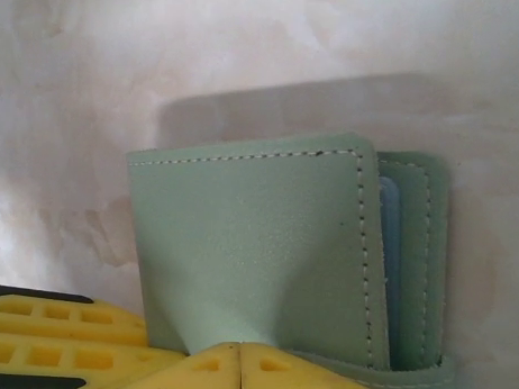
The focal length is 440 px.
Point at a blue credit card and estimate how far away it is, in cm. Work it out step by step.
Position in the image: (390, 196)
Opposite edges: (390, 179), (390, 354)
Apparent span = 354 − 179 = 175 px
Real span ≈ 3.6 cm
Depth = focal length × real span / apparent span = 440 × 3.6 / 175 = 9.1 cm
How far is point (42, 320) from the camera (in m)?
0.125
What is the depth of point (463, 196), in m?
0.084
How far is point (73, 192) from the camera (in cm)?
17.0
